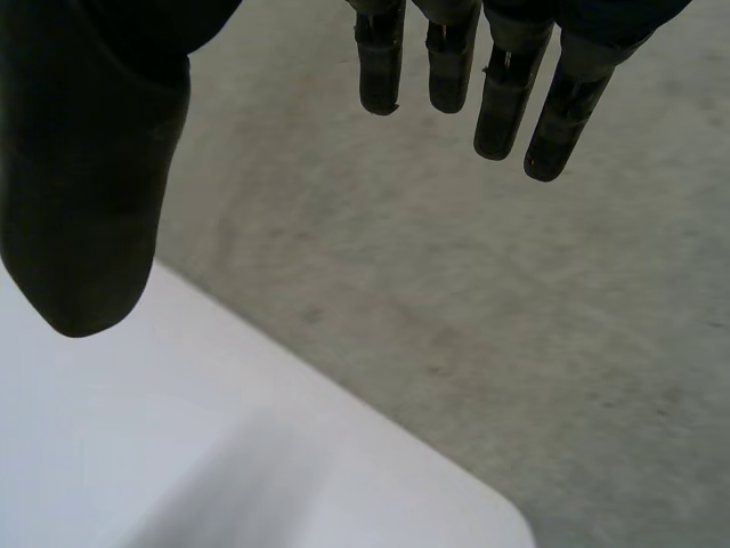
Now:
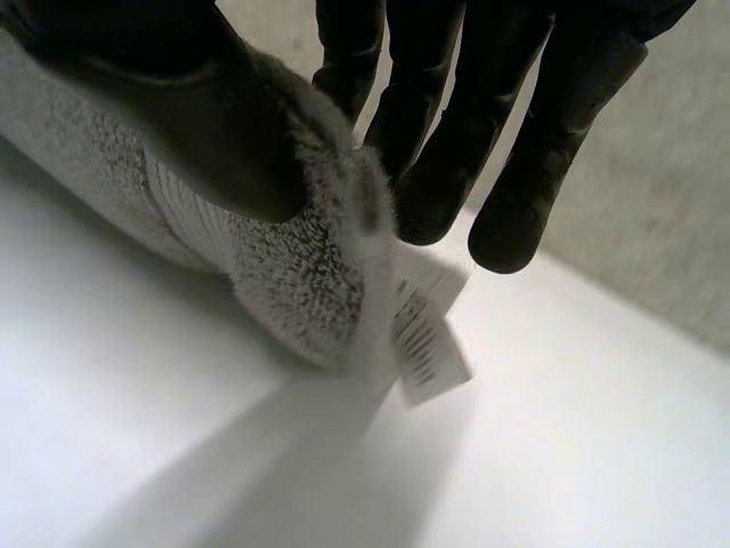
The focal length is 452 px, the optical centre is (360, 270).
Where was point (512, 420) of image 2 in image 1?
out of view
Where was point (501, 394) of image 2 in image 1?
out of view
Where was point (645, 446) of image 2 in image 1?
out of view
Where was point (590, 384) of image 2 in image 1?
out of view
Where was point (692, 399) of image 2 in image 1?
out of view
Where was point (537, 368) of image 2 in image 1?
out of view
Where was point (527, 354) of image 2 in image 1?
out of view
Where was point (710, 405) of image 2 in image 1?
out of view
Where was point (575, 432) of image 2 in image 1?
out of view
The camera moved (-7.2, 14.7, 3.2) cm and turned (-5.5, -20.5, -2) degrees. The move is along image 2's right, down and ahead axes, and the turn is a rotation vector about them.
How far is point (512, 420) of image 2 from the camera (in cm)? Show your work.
In image 1: out of view, so can't triangulate
Depth by eye: about 26.1 cm
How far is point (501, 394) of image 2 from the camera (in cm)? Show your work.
In image 1: out of view, so can't triangulate
Depth by eye: about 27.7 cm
